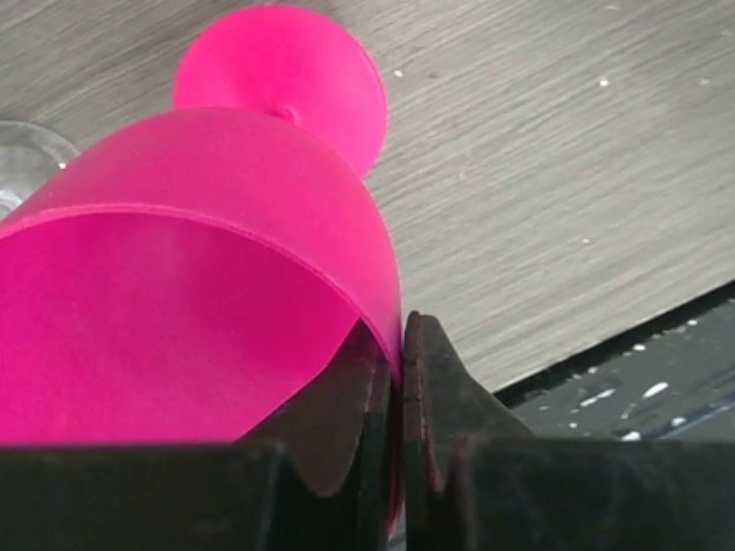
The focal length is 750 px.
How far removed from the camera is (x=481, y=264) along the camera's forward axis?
36.4cm

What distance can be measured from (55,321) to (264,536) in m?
0.121

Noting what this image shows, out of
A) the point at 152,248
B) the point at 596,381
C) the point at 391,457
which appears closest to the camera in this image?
the point at 391,457

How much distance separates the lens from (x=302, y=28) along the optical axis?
0.249 meters

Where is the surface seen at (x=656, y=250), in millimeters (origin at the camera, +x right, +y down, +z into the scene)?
(147, -13, 369)

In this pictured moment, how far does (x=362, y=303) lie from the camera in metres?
0.111

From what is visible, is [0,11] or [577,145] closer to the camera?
[0,11]

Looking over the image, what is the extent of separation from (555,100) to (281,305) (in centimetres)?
21.6

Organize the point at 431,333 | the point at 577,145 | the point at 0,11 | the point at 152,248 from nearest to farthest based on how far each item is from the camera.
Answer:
the point at 431,333
the point at 152,248
the point at 0,11
the point at 577,145

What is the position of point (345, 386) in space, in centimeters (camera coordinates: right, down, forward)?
(-0.3, 1.5, 10.3)

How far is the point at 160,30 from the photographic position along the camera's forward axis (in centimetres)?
30.9

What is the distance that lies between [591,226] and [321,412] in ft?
0.969

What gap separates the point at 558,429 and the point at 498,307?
85 mm

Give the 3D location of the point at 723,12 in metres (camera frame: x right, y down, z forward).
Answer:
(0.163, -0.120, 0.324)

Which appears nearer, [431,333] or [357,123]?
[431,333]

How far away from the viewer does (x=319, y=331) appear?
6.46 inches

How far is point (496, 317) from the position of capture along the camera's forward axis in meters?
0.377

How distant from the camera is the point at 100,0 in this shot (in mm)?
302

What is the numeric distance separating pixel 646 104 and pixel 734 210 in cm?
7.7

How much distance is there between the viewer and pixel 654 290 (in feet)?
1.241

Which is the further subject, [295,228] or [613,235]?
[613,235]

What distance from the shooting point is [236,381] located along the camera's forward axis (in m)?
0.164

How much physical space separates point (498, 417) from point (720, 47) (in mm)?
307
